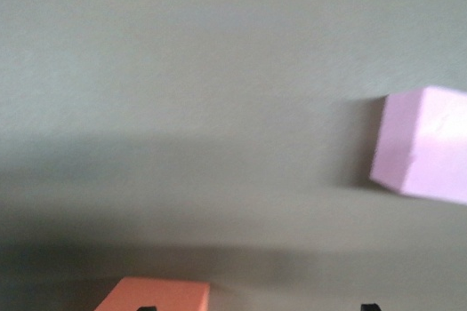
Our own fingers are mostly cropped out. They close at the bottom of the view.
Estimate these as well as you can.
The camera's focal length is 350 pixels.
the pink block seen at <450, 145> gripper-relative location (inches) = right 4, then up 3, then forward 1
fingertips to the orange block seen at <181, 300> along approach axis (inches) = 2
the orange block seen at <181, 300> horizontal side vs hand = left
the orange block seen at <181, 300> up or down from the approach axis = down
